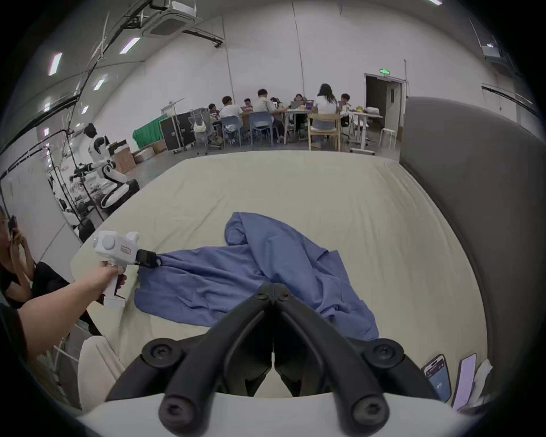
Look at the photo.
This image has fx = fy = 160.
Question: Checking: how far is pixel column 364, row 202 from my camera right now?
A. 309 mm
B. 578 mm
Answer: B

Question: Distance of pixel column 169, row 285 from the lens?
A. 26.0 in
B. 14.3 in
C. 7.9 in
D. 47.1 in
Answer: B

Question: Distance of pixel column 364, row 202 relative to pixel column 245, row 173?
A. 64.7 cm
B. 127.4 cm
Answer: A

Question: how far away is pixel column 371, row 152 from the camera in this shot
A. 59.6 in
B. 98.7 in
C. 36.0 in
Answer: B

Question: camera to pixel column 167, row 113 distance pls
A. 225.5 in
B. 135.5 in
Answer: A

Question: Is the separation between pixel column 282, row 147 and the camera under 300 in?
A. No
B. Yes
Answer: B

